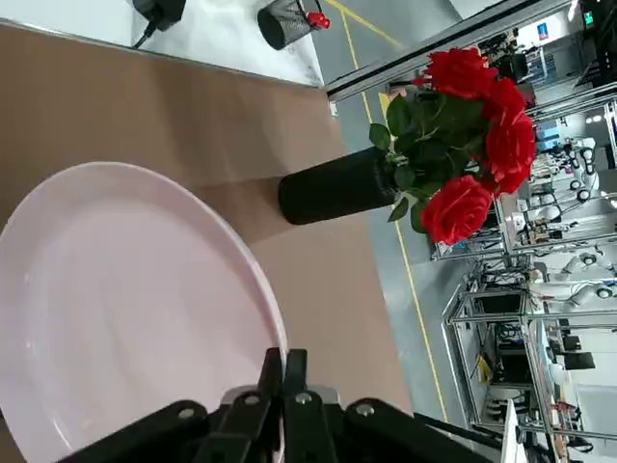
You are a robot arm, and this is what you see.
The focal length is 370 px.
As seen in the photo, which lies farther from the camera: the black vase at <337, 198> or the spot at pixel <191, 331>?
The black vase at <337, 198>
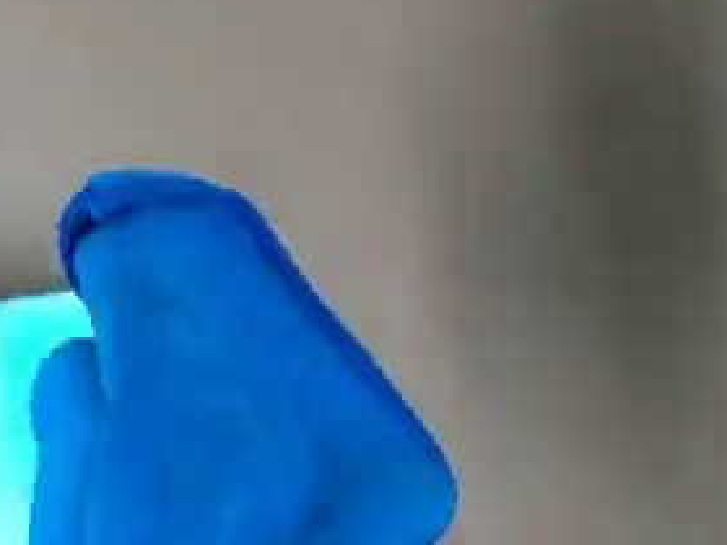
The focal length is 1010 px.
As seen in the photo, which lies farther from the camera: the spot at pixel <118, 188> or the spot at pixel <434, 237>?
The spot at pixel <434, 237>
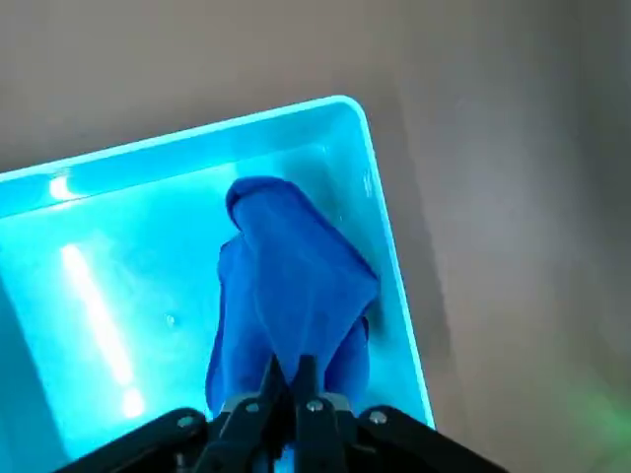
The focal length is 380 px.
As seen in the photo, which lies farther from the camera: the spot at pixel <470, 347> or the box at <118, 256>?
The spot at pixel <470, 347>
